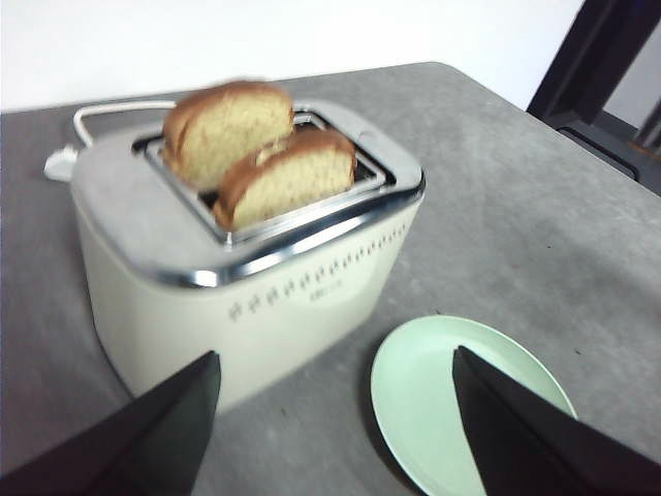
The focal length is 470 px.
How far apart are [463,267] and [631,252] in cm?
31.7

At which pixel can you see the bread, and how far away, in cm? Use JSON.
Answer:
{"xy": [230, 128], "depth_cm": 33.3}

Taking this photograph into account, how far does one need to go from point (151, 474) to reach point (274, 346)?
271 millimetres

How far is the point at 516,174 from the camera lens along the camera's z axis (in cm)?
83.0

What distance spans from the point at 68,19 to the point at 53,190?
0.751 ft

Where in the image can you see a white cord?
(105, 107)

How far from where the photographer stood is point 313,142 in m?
0.297

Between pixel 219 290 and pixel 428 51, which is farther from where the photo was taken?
pixel 428 51

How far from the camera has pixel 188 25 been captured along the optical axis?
0.696 metres

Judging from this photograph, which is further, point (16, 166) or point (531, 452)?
point (16, 166)

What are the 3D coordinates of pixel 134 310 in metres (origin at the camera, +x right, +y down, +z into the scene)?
(-0.123, 0.037, 0.284)

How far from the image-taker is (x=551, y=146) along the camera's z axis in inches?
37.46

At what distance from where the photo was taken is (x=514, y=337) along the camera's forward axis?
542 millimetres

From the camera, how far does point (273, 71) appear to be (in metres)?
0.860

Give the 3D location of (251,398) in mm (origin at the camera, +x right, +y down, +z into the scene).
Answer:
(-76, 131, 410)

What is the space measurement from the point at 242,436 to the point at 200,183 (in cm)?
21.0

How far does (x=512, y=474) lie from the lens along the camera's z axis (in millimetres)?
89

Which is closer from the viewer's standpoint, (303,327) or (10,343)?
(303,327)

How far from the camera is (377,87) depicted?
3.146 ft
